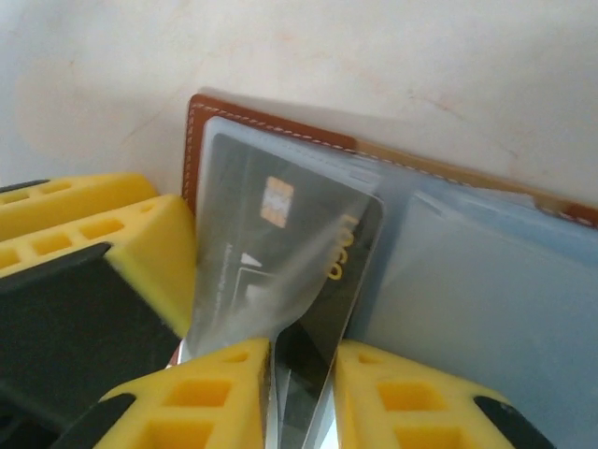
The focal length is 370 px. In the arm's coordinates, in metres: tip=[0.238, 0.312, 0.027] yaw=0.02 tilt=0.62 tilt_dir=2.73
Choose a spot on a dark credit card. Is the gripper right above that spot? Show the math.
Dark credit card: at (252, 271)
Spot straight below the gripper: (308, 350)
Gap right in the picture ≈ -0.019 m
Gap up in the picture ≈ 0.017 m
Picture right, in the arm's axes = (cos(yaw), sin(yaw)) = (cos(0.02), sin(0.02)) = (1.000, 0.020)
Picture up, in the arm's axes = (-sin(yaw), cos(yaw)) = (-0.020, 1.000)
Move = gap right × picture right + gap up × picture up = -0.019 × (1.000, 0.020) + 0.017 × (-0.020, 1.000) = (-0.019, 0.017) m
Target = tip + move = (0.238, 0.312) + (-0.019, 0.017) = (0.219, 0.329) m
Distance to move = √((-0.019)² + 0.017²) = 0.025 m
Lined up (within 0.02 m)? 0.025 ≥ 0.02, so no
